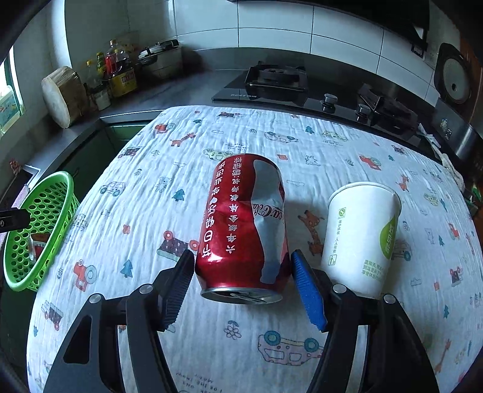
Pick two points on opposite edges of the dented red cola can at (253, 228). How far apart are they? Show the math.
Real span ≈ 5.3 cm
Opposite edges: (201, 229), (285, 228)
Span in the image = √((285 - 201)² + (229 - 228)²) = 84 px
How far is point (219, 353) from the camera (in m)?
0.11
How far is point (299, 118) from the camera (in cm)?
32.9
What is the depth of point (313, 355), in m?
0.10
